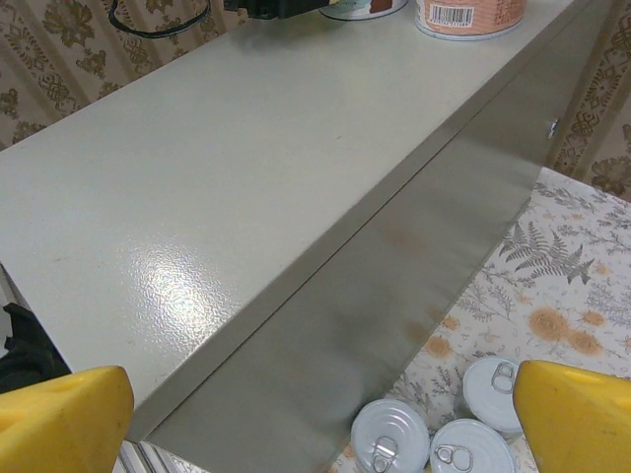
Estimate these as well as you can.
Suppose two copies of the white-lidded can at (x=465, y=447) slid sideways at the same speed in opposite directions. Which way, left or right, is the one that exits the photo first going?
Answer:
right
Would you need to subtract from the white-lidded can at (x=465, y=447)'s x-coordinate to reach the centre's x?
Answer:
yes
